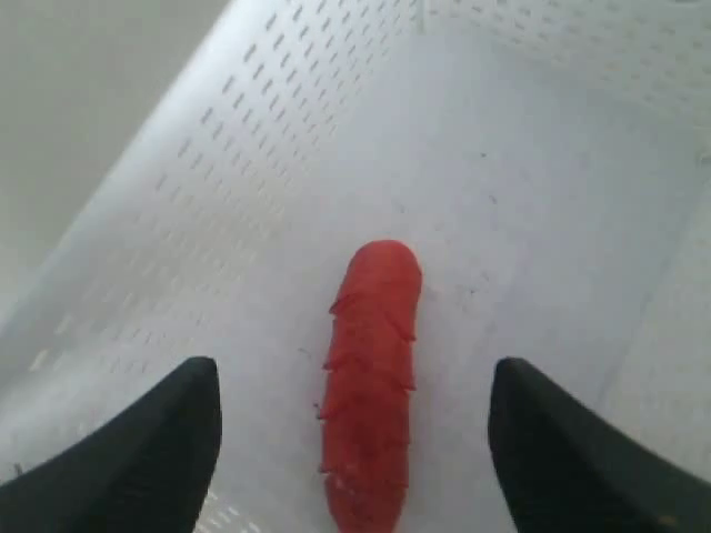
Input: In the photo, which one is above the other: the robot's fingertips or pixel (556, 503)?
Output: the robot's fingertips
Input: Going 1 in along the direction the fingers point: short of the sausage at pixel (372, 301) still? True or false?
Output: true
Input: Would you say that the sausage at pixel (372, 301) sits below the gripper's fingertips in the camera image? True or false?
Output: false
